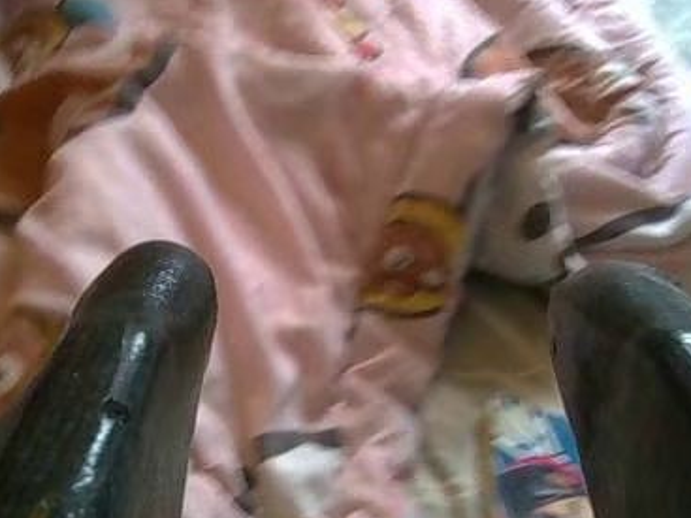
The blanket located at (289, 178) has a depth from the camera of 15.6 inches.
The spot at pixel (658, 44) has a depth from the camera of 27.6 inches.
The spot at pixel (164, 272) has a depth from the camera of 3.6 inches.
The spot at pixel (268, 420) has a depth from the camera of 12.4 inches.
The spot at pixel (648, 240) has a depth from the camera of 17.8 inches.
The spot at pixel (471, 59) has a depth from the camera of 25.7 inches.
